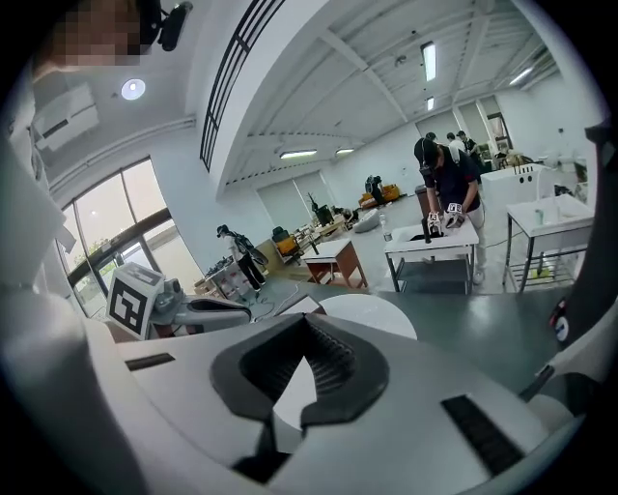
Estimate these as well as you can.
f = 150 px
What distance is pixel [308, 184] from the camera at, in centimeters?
about 562.2 cm
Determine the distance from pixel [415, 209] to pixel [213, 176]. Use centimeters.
about 538.4 cm
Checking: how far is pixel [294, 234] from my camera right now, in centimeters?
about 482.9 cm
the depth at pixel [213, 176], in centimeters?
about 287.8 cm
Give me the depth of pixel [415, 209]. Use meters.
about 3.593 m
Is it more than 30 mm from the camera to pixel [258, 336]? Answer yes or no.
yes
